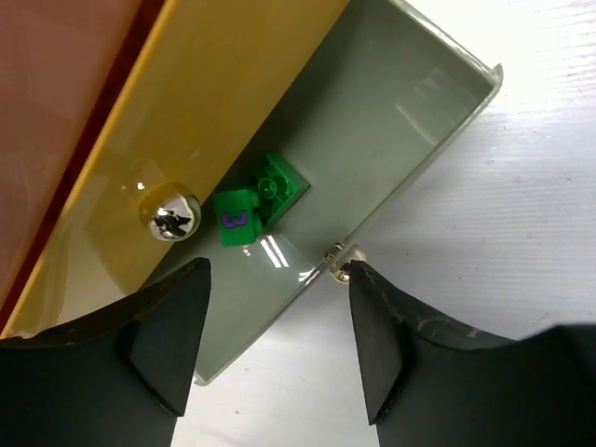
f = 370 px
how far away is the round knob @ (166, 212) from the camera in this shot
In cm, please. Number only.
13.3

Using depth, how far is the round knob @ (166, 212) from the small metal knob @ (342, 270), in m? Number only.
0.103

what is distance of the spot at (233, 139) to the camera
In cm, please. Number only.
14.6

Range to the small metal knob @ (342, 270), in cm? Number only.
19.9

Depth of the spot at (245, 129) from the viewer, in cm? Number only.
14.6

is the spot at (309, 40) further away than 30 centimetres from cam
Nope.

